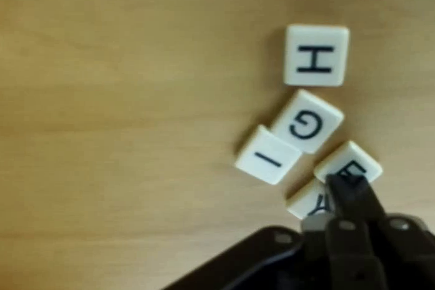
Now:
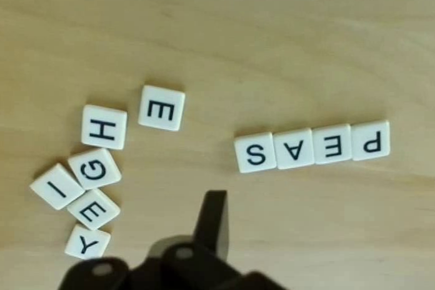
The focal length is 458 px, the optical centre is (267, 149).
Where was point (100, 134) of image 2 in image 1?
[312, 66]
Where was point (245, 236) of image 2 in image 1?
out of view
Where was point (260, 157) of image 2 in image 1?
out of view
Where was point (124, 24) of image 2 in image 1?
out of view
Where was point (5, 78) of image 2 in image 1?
[175, 4]
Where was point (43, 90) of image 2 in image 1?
[228, 13]
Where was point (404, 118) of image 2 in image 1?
out of view
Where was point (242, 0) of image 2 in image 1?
out of view
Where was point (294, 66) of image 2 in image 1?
out of view
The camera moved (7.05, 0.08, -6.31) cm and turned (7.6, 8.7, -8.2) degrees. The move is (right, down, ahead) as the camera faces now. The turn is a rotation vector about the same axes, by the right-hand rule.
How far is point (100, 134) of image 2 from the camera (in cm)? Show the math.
Same point in image 1: (312, 66)
Lens distortion: small
With the camera's turn undone = (312, 66) rotated by (-7.6, -8.7, 8.2) degrees = (249, 130)
Disparity in x = 249 - 100 = 149 px
Pixels from centre = 249 - 267 = -18 px
Depth = (focal length · move right - pixels from centre · move ahead) / disparity = (458 · 7.05 - (-18) · (-6.31)) / 149 = (3228.9 - 113.58) / 149 = 3115.32 / 149 = 20.9 cm
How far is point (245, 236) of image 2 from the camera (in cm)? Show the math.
Same point in image 1: out of view, so can't triangulate
Depth by eye ≈ 25.0 cm
